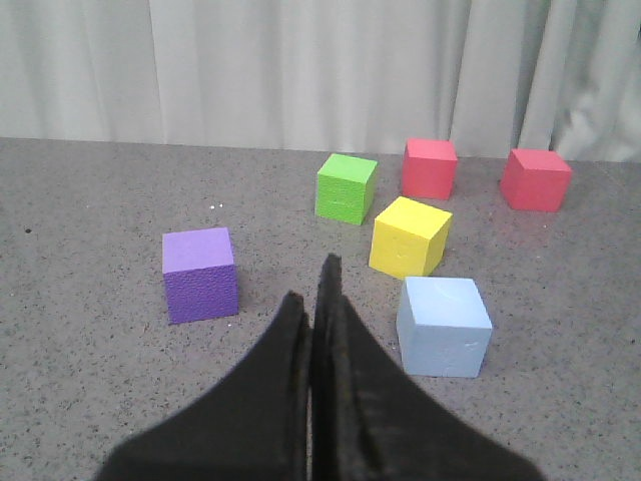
Tell me the distance from the viewpoint to pixel 167,116. Measure in centimetres. Tell me briefly.
74.3cm from the camera.
Estimate the camera's range to pixel 296,164. Measure in centimetres. Tell me briefly.
I'd estimate 72.7cm.
Distance between pixel 122,300 and pixel 296,164 please
Measure in centimetres. Tell me briefly.
That's roughly 33.8cm.
Determine whether pixel 69,455 or pixel 122,300 is closer to the camera. Tell me briefly.
Pixel 69,455, it seems.
What is the true 3D distance from pixel 69,455 to pixel 167,116? Measure in centimetres. Tell me briefly.
Best guess: 51.5cm.
Quick check: how far is pixel 164,106 from pixel 243,287? Measure in centimetres. Tell me briefly.
approx 37.2cm
Tell me the distance from the viewpoint to pixel 384,97. Measure in centimetres. Tell me briefly.
It's about 72.9cm away.
